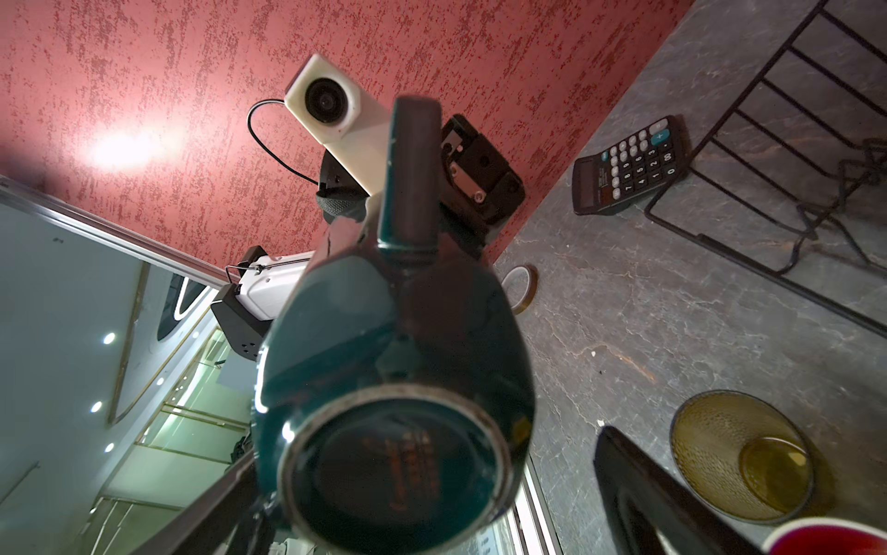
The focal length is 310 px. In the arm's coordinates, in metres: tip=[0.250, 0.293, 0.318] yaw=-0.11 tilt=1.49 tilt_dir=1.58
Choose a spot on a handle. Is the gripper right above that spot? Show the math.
Handle: at (411, 211)
Spot straight below the gripper: below the image
Error right in the image ≈ 0.049 m
Error up in the image ≈ 0.022 m
Image right, in the arm's axes = (cos(yaw), sin(yaw)) = (cos(-0.11), sin(-0.11)) = (0.994, -0.110)
Image up, in the arm's axes = (-sin(yaw), cos(yaw)) = (0.110, 0.994)
Move = error right * image right + error up * image up = 0.049 * (0.994, -0.110) + 0.022 * (0.110, 0.994) = (0.051, 0.016) m
Target = tip + move = (0.250, 0.293) + (0.051, 0.016) = (0.301, 0.309) m
Distance to move = sqrt(0.051^2 + 0.016^2) = 0.053 m
Lined up (within 0.02 m)? 0.053 >= 0.02, so no
